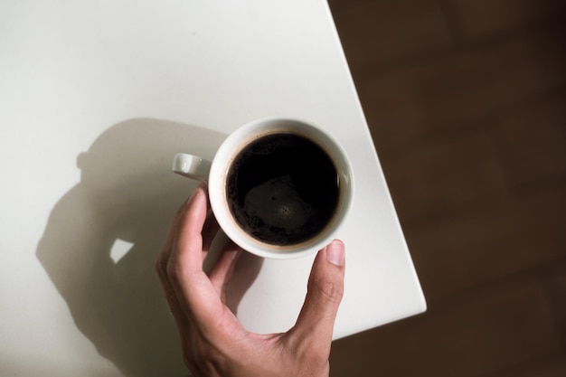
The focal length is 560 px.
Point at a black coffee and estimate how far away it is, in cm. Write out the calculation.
Location: (282, 189)
Edges: (227, 180), (338, 198)
Size in pixels = sqrt((338 - 227)^2 + (198 - 180)^2) = 112 px
Real size: about 7.2 cm
Depth = focal length * real size / size in pixels = 560 * 7.2 / 112 = 36.0 cm
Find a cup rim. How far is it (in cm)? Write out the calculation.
Location: (234, 149)
Edges: (214, 158), (346, 214)
Size in pixels = sqrt((346 - 214)^2 + (214 - 158)^2) = 143 px
Real size: about 8.4 cm
Depth = focal length * real size / size in pixels = 560 * 8.4 / 143 = 32.9 cm
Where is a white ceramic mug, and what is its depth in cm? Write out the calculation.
Location: (223, 181)
Edges: (173, 163), (350, 206)
Size in pixels = sqrt((350 - 173)^2 + (206 - 163)^2) = 182 px
Real size: about 10.8 cm
Depth = focal length * real size / size in pixels = 560 * 10.8 / 182 = 33.2 cm
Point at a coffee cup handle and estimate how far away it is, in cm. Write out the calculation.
Location: (192, 166)
Edges: (173, 160), (209, 172)
Size in pixels = sqrt((209 - 173)^2 + (172 - 160)^2) = 38 px
Real size: about 2.1 cm
Depth = focal length * real size / size in pixels = 560 * 2.1 / 38 = 30.9 cm
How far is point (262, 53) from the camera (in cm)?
35.4
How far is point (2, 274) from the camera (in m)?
0.348
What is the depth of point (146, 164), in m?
0.353
